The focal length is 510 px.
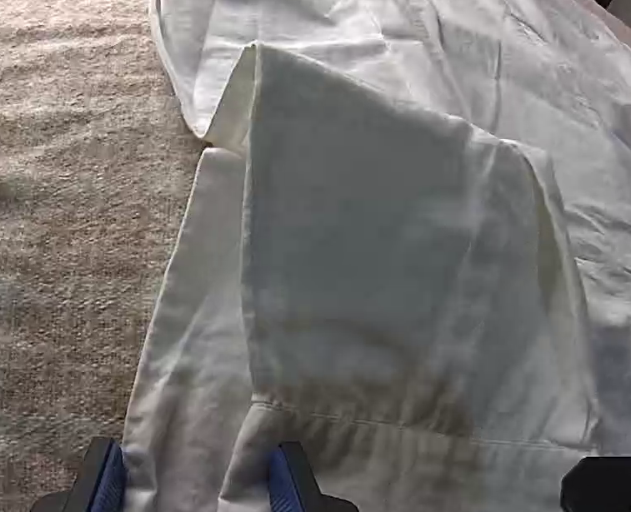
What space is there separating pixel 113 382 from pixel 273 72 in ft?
0.297

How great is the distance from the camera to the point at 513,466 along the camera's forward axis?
12.7 centimetres

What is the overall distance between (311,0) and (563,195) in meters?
0.152

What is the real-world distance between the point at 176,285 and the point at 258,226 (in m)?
0.027

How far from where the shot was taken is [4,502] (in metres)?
0.095

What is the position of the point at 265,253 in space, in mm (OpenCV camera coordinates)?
(-12, -1, 126)

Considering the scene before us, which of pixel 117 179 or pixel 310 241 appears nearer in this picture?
pixel 310 241

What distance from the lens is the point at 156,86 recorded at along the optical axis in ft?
0.592

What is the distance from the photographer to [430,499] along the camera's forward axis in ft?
0.393

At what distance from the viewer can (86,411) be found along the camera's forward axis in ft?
0.369

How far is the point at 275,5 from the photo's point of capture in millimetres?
231

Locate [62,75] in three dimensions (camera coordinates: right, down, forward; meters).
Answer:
(-0.093, -0.073, 0.173)

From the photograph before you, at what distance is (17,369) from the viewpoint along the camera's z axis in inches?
4.43

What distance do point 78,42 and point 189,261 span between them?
124 millimetres

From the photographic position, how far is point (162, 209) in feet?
0.494

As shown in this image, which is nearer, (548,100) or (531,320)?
(531,320)

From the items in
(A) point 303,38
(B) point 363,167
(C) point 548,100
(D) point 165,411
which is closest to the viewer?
(D) point 165,411

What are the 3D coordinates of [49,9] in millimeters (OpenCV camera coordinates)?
(-114, -120, 196)

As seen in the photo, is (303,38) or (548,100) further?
(548,100)

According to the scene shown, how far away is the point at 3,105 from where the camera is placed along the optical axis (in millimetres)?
158

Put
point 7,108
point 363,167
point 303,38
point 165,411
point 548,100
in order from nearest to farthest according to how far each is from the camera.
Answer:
1. point 165,411
2. point 363,167
3. point 7,108
4. point 303,38
5. point 548,100

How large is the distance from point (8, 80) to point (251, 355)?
144 mm

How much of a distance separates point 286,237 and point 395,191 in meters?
0.033
